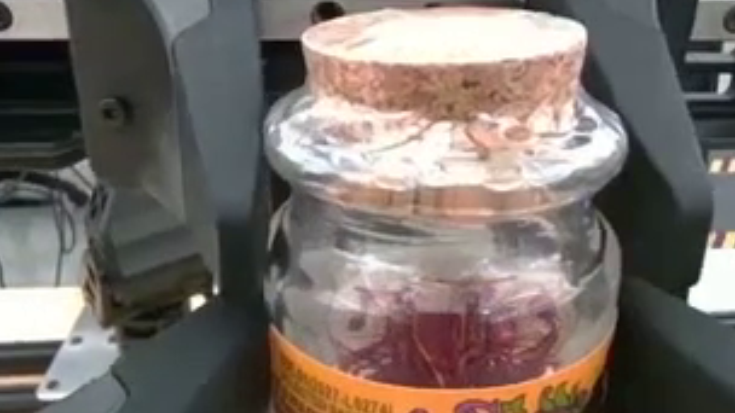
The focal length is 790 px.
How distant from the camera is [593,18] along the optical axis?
106mm

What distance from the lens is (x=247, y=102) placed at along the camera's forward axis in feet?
0.301

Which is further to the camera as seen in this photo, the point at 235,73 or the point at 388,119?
the point at 235,73

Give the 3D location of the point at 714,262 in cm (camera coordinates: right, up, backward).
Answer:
(96.5, -15.3, -217.6)

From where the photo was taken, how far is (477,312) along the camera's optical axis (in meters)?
0.075

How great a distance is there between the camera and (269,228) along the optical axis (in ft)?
0.294

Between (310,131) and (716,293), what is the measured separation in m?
2.174

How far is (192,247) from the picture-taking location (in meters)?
0.529

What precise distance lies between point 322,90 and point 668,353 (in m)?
0.044

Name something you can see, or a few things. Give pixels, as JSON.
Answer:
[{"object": "clear glass jar", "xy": [441, 307]}]

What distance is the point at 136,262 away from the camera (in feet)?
1.667

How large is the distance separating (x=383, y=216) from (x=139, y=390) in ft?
0.088

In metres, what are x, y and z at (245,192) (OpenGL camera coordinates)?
(-0.013, 0.002, -0.087)

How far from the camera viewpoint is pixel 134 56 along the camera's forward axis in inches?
5.10

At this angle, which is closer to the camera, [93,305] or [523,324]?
[523,324]

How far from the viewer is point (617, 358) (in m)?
0.093

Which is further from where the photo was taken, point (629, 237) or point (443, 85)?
point (629, 237)

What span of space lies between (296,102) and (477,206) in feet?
0.074
